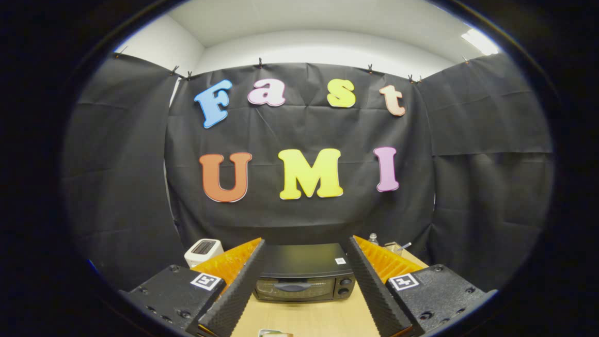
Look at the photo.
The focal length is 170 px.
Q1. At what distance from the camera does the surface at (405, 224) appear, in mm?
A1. 919 millimetres

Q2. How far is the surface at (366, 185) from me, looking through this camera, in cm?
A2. 93.5 centimetres

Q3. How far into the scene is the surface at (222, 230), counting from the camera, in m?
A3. 0.843 metres

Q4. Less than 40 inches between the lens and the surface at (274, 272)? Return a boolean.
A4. true

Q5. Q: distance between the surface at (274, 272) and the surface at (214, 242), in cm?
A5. 40.5 centimetres

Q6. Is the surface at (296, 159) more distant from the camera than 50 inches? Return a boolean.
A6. false

